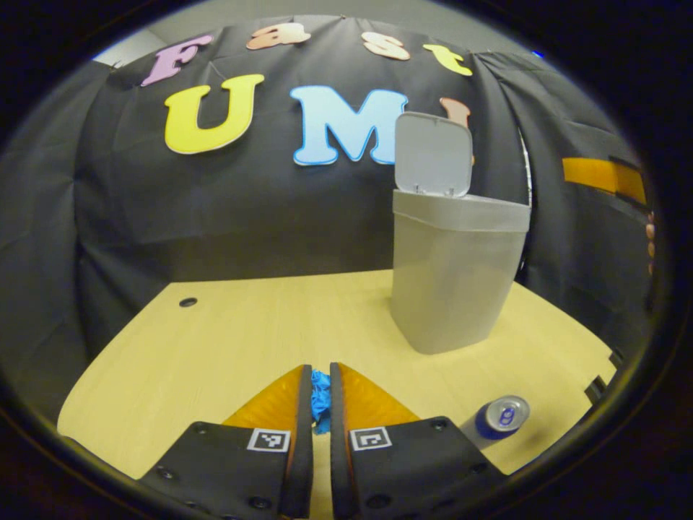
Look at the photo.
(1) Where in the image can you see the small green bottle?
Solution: no small green bottle visible
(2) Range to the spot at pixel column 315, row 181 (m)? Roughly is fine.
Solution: about 0.68 m
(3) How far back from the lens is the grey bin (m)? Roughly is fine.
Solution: about 0.34 m
